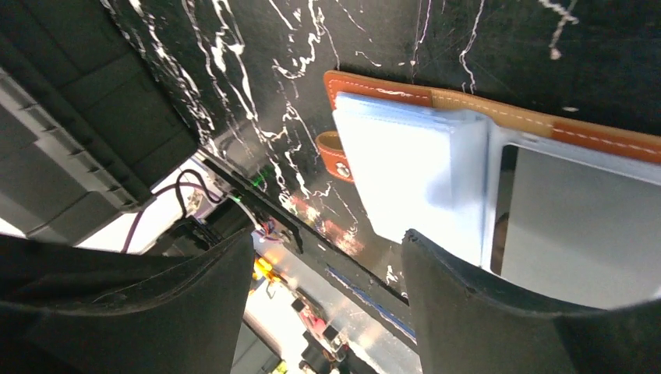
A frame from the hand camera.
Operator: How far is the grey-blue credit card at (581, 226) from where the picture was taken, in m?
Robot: 0.116 meters or so.
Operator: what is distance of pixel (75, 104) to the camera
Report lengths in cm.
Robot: The camera is 33.3 centimeters from pixel (75, 104).
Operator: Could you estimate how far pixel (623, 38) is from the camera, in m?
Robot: It's roughly 0.081 meters from the lens.
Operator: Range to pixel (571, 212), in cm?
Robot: Around 11.4 centimeters.
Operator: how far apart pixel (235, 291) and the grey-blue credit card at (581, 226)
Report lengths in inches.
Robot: Best guess: 4.8 inches.
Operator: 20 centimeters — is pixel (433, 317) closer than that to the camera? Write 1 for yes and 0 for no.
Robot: 1
